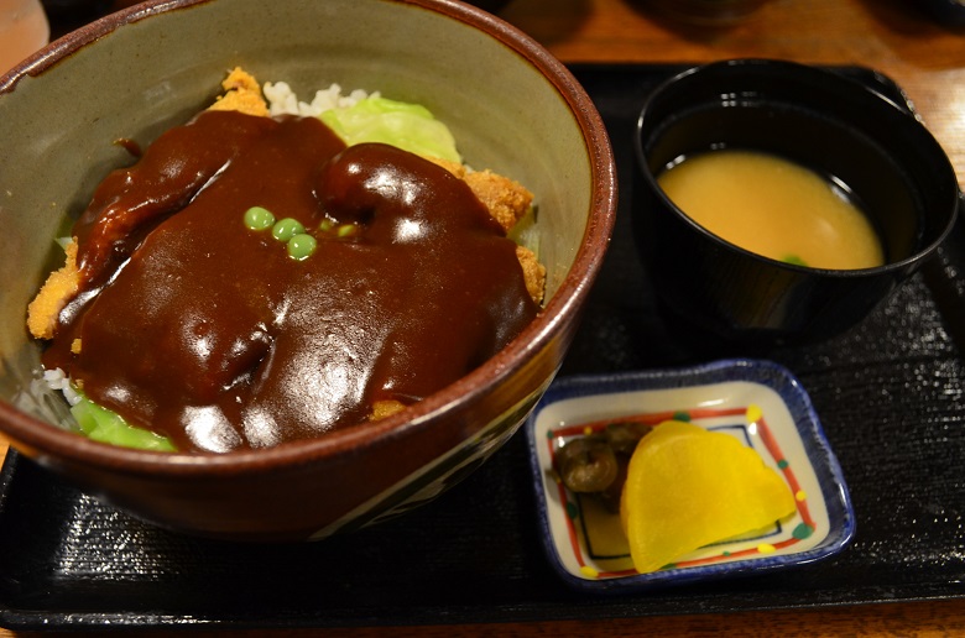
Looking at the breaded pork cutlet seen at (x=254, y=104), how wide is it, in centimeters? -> 10.3cm
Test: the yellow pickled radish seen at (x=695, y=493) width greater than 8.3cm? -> nope
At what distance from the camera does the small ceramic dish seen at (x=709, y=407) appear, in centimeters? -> 34.7cm
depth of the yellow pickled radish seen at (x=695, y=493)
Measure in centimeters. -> 31.1cm
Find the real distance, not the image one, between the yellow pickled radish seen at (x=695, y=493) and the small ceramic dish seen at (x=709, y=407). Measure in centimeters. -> 4.4cm
